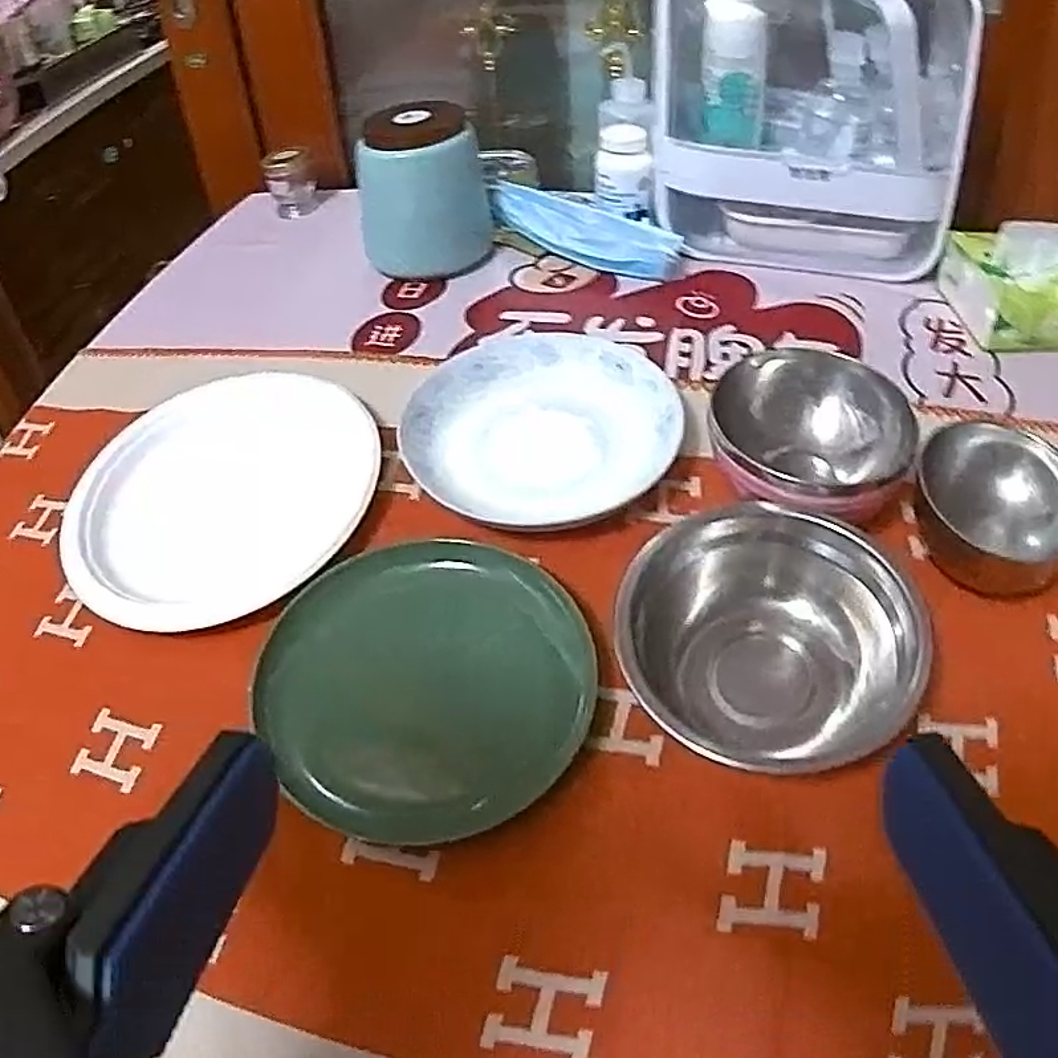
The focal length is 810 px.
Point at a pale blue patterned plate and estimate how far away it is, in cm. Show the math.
Pixel: (541, 446)
Edge pixels: (398, 429), (683, 436)
Size in pixels = √((683 - 398)² + (436 - 429)²) = 285 px
Actual size ≈ 18.0 cm
Depth = focal length × actual size / size in pixels = 810 × 18.0 / 285 = 51.2 cm
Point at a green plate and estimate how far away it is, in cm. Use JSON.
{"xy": [427, 687], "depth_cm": 40.2}
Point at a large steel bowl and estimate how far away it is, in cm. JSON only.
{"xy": [774, 637], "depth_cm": 41.6}
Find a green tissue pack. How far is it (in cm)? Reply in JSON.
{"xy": [1029, 287], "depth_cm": 55.7}
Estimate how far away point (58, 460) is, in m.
0.54
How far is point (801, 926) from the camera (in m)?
0.32
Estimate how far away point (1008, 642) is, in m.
0.41
